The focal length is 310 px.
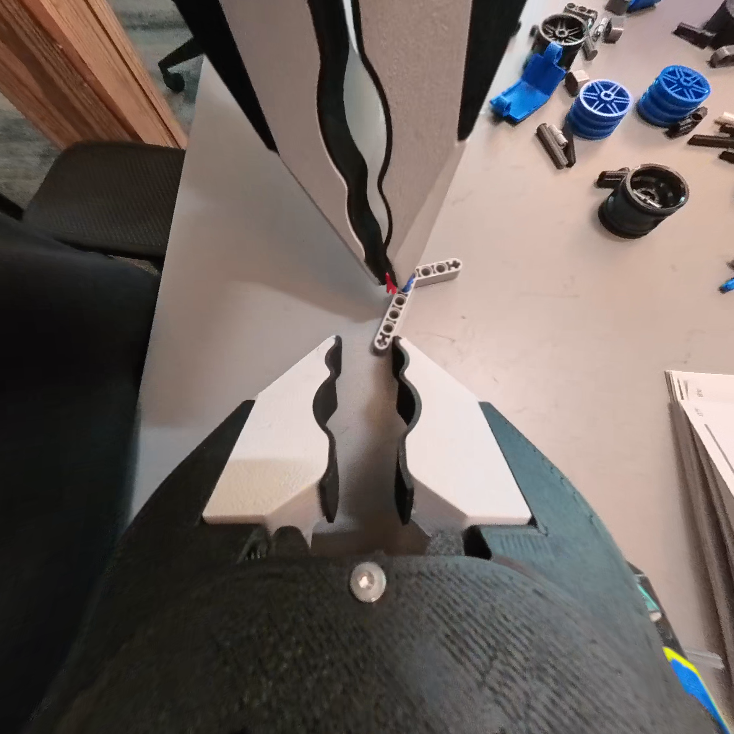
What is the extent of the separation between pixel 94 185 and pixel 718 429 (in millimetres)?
407

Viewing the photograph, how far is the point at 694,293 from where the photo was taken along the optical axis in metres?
0.16

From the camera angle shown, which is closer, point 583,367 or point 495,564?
point 495,564

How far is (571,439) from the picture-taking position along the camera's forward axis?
143 millimetres

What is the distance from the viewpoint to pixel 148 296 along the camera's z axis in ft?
0.54

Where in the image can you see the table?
[516, 357]

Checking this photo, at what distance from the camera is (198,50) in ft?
3.73

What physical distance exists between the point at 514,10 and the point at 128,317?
0.18 meters

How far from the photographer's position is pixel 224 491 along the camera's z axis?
0.220 feet

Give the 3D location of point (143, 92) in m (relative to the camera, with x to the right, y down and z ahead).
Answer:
(-0.439, -0.539, 0.605)

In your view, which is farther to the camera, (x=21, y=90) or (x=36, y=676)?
(x=21, y=90)

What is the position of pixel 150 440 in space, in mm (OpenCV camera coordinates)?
(-102, 35, 146)

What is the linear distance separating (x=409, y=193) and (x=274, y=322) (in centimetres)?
9.5

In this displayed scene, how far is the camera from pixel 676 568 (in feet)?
0.42

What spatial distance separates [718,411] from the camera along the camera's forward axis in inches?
5.50

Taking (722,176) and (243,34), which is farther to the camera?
(722,176)

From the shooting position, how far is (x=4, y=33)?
1.427ft

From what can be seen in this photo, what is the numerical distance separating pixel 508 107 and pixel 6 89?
2.616 feet
